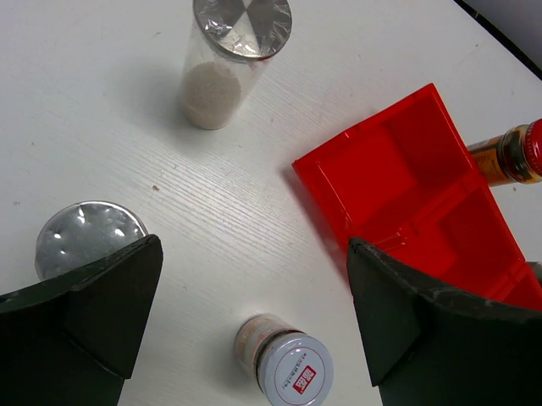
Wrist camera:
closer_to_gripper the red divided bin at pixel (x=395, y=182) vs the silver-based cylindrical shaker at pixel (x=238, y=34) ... silver-based cylindrical shaker
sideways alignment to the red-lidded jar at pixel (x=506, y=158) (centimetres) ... 26.9 to the right
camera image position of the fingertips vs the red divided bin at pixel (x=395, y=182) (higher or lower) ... lower
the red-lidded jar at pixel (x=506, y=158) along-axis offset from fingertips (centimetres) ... 18.9
